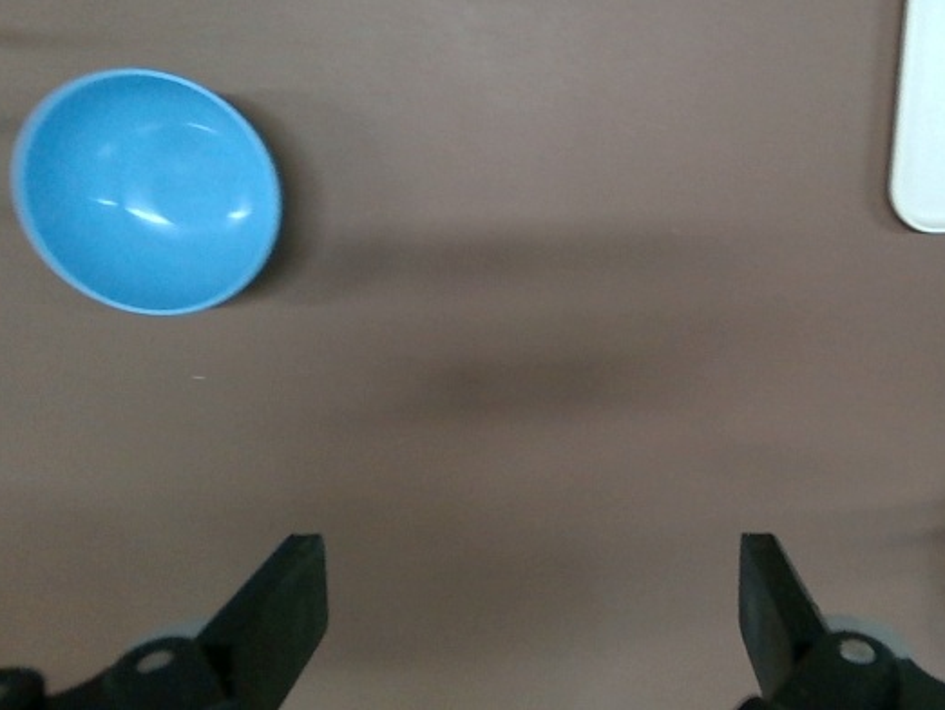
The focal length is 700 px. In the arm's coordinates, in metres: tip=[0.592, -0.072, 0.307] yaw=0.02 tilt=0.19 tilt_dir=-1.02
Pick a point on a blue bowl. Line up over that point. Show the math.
Blue bowl: at (145, 185)
Going straight down, the gripper lands at: (518, 262)
Offset right in the image ≈ -0.222 m
Offset up in the image ≈ 0.058 m
Image right, in the arm's axes = (cos(yaw), sin(yaw)) = (cos(0.02), sin(0.02)) = (1.000, 0.020)
Image up, in the arm's axes = (-sin(yaw), cos(yaw)) = (-0.020, 1.000)
Move = offset right × image right + offset up × image up = -0.222 × (1.000, 0.020) + 0.058 × (-0.020, 1.000) = (-0.223, 0.054) m
Goal = tip + move = (0.592, -0.072) + (-0.223, 0.054) = (0.369, -0.018) m
Length of the move = √((-0.223)² + 0.054²) = 0.229 m
Lined up already (within 0.02 m)? 0.229 ≥ 0.02, so no
